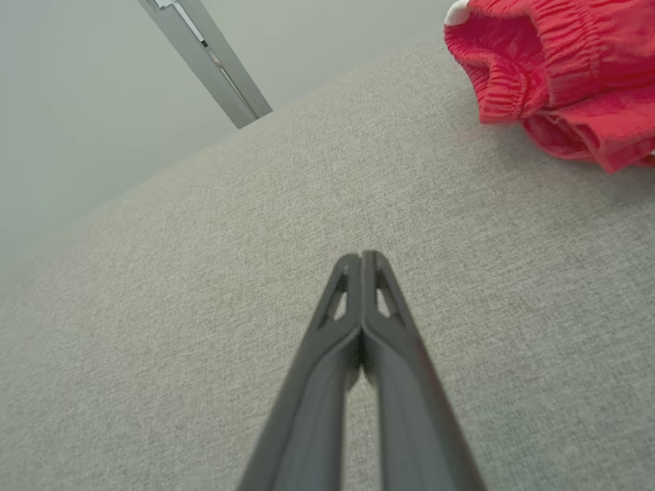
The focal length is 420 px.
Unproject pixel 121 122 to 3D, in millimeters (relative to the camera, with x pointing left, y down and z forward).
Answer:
(358, -215, 733)

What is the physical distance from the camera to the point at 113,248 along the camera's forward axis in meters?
0.36

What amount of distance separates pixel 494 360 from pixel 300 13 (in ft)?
2.11

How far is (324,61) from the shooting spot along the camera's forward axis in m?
0.70

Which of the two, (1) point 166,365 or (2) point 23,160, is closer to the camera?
(1) point 166,365

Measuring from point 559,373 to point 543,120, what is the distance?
0.408 ft

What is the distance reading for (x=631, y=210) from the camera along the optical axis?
0.531 feet

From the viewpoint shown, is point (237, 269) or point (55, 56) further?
point (55, 56)

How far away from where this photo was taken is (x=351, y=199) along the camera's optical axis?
9.72 inches

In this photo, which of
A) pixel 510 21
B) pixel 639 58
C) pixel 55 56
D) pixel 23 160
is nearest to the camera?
pixel 639 58

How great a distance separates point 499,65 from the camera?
0.17 meters

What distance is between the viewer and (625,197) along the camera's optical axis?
0.544 ft

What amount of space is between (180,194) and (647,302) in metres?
0.34

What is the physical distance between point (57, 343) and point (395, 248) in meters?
0.26

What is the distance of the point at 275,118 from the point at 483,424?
13.05 inches

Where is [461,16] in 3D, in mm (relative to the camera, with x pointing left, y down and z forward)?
(-69, -117, 205)

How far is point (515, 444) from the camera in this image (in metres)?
0.14

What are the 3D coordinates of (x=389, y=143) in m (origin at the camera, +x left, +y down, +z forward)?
(-0.040, -0.066, 0.266)

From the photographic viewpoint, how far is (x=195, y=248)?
0.965ft

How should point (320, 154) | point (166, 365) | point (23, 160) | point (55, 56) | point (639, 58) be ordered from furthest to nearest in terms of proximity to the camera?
point (23, 160) → point (55, 56) → point (320, 154) → point (166, 365) → point (639, 58)

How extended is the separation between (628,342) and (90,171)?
0.87 m

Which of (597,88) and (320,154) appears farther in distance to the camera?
(320,154)

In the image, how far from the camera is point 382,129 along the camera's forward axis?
28.2 centimetres
